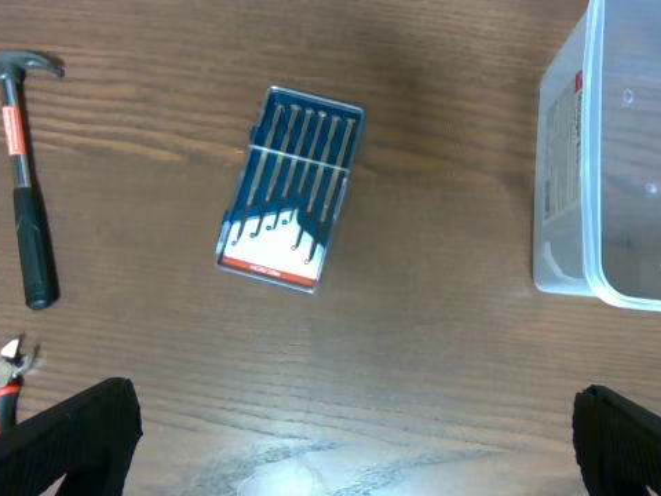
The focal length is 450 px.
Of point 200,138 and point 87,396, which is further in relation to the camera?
point 200,138

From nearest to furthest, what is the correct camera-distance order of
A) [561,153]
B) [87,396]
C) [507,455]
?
[87,396], [561,153], [507,455]

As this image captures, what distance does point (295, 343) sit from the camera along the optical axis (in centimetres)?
29.9

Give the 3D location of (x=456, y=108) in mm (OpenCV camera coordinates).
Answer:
(91, -101, 318)

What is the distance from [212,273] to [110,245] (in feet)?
0.239

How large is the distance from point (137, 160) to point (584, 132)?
0.930 ft

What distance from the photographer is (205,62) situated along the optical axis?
33.1cm

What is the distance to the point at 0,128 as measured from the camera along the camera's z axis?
1.079 ft

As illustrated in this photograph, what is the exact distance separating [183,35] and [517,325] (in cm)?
31.6

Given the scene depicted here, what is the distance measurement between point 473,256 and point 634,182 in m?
0.130

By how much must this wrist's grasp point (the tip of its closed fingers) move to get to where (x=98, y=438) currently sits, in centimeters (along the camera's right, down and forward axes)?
(-4.8, 0.1, -1.0)

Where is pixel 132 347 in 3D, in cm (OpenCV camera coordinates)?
(-13.0, 6.6, 30.3)

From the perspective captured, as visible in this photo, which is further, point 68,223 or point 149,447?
point 68,223

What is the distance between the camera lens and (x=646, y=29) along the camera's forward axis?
319mm

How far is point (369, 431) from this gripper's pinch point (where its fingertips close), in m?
0.213

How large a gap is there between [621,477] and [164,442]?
28.2 cm

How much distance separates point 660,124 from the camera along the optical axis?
309mm

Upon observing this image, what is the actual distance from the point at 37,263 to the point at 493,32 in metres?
0.359

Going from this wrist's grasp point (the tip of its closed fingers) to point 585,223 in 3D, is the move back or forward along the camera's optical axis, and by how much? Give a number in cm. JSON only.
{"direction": "forward", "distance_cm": 11.4}

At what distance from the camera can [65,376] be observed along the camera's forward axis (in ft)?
0.991

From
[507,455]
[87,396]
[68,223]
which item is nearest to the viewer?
[87,396]

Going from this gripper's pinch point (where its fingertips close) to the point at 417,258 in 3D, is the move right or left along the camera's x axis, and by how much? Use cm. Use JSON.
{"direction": "right", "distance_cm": 5.5}

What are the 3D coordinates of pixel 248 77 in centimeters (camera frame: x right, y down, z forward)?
(-5.9, -12.3, 32.8)

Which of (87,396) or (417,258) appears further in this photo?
(417,258)

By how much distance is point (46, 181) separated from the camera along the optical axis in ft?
1.057

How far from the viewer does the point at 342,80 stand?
32.5 cm

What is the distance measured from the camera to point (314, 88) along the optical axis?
325 mm
